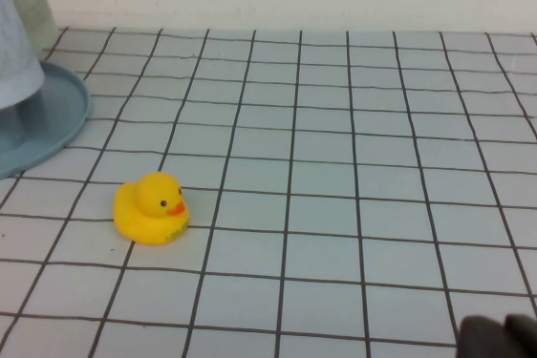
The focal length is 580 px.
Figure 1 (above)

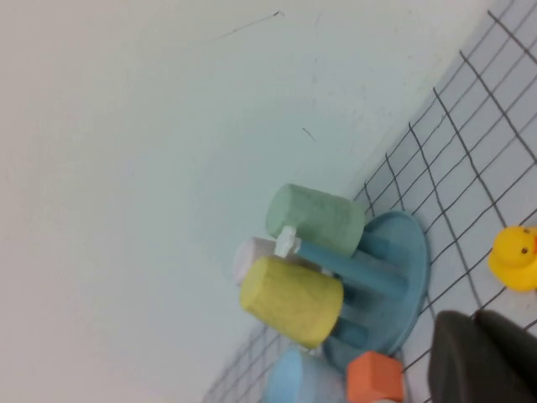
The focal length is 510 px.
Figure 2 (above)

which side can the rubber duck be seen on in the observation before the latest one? left
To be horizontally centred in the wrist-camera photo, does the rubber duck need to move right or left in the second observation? left
